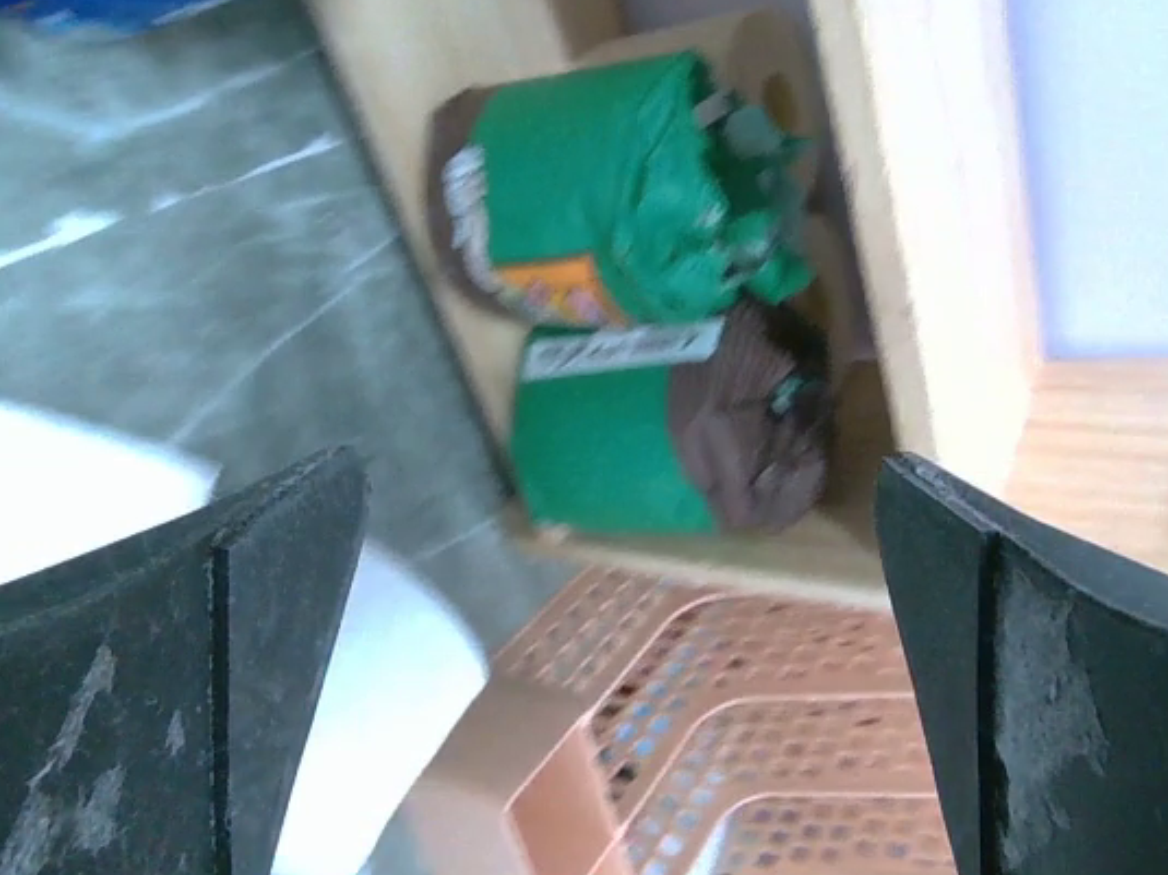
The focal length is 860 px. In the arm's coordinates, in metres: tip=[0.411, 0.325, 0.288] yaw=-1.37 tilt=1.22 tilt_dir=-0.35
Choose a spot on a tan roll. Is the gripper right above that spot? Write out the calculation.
Tan roll: pixel (756, 55)
Going straight down, the gripper lands at: (9, 423)
Error right in the picture ≈ 0.245 m
Error up in the picture ≈ 0.179 m
Picture right, in the arm's axes = (cos(yaw), sin(yaw)) = (cos(-1.37), sin(-1.37)) = (0.199, -0.980)
Picture up, in the arm's axes = (-sin(yaw), cos(yaw)) = (0.980, 0.199)
Move = error right * picture right + error up * picture up = 0.245 * (0.199, -0.980) + 0.179 * (0.980, 0.199) = (0.224, -0.204) m
Target = tip + move = (0.411, 0.325) + (0.224, -0.204) = (0.635, 0.121) m
Length of the move = sqrt(0.224^2 + (-0.204)^2) = 0.303 m
Lined up (within 0.02 m)? 0.303 >= 0.02, so no
